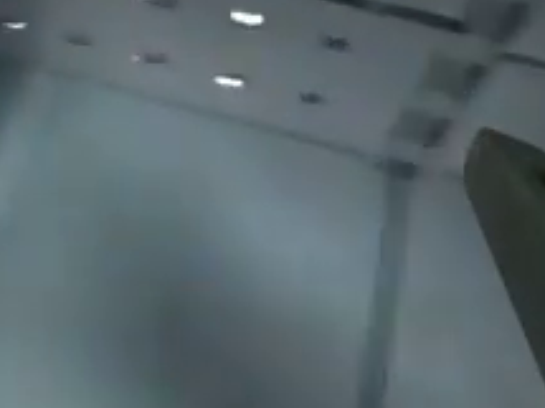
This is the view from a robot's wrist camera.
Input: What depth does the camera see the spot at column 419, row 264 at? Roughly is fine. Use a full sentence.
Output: From where the picture was taken, the spot at column 419, row 264 is about 10 inches away.
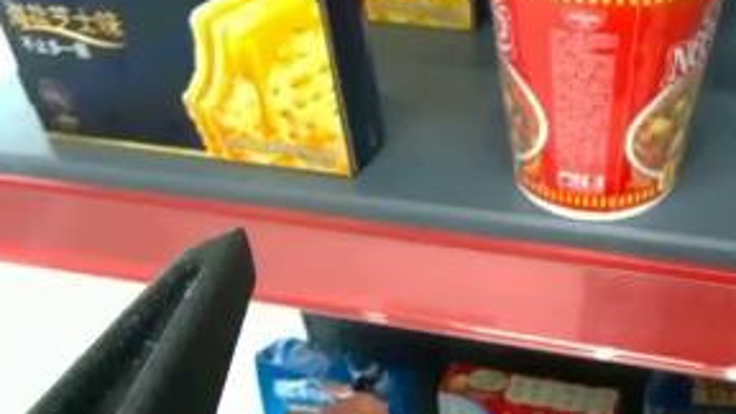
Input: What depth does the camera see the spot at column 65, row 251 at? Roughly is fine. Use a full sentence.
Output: From where the picture was taken, the spot at column 65, row 251 is about 15 inches away.
